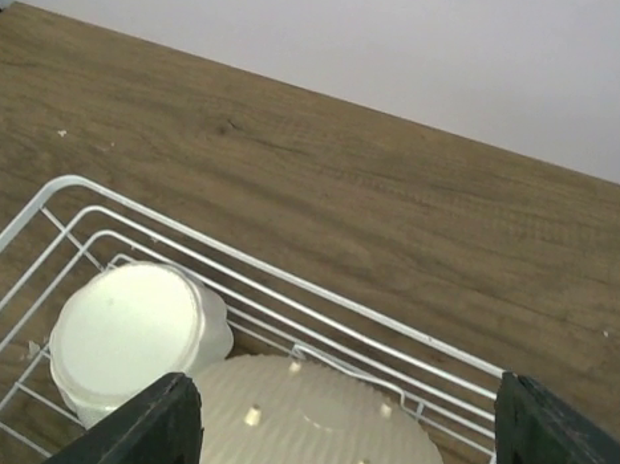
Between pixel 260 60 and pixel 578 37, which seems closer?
pixel 578 37

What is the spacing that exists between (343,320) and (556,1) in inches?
12.39

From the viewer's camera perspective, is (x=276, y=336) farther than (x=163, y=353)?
Yes

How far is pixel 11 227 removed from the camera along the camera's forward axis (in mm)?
390

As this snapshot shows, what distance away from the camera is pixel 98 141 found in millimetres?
579

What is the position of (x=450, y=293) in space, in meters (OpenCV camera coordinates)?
(0.128, 0.056, 0.466)

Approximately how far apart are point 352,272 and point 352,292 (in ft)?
0.065

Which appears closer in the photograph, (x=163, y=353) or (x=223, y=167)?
(x=163, y=353)

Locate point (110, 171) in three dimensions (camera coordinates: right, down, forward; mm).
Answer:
(-210, -64, 557)

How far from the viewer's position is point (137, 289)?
414 mm

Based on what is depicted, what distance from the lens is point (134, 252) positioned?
50.7 centimetres

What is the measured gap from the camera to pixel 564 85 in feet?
1.468

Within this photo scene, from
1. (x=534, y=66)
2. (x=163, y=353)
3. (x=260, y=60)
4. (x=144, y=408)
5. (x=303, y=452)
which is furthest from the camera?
(x=260, y=60)

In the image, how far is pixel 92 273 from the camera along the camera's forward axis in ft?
1.636

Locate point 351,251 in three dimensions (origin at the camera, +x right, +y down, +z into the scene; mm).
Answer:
(40, 18, 493)

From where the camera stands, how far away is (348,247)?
495 millimetres

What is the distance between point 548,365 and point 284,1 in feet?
1.376

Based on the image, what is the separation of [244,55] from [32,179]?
0.268 meters

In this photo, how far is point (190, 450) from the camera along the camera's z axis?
0.305ft

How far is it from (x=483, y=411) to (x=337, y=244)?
0.195 meters

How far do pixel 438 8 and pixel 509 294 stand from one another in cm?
26.3

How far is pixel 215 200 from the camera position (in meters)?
0.531

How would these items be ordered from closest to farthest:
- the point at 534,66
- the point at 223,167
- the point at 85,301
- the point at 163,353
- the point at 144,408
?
the point at 144,408 < the point at 163,353 < the point at 85,301 < the point at 534,66 < the point at 223,167
